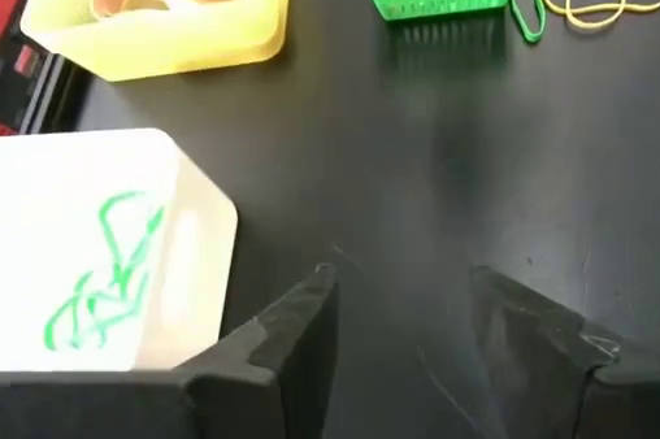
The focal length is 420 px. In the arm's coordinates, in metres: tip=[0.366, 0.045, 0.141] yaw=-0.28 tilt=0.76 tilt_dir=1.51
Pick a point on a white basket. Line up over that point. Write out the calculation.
White basket: at (72, 270)
Where the gripper would land: (438, 334)
Gap right in the image ≈ -0.251 m
Gap up in the image ≈ 0.048 m
Image right, in the arm's axes = (cos(yaw), sin(yaw)) = (cos(-0.28), sin(-0.28)) = (0.961, -0.276)
Image up, in the arm's axes = (-sin(yaw), cos(yaw)) = (0.276, 0.961)
Move = gap right · image right + gap up · image up = -0.251 · (0.961, -0.276) + 0.048 · (0.276, 0.961) = (-0.228, 0.115) m
Goal = tip + move = (0.366, 0.045) + (-0.228, 0.115) = (0.138, 0.160) m
Distance to move = √((-0.228)² + 0.115²) = 0.255 m
Lined up to begin with (within 0.02 m)? 0.255 ≥ 0.02, so no
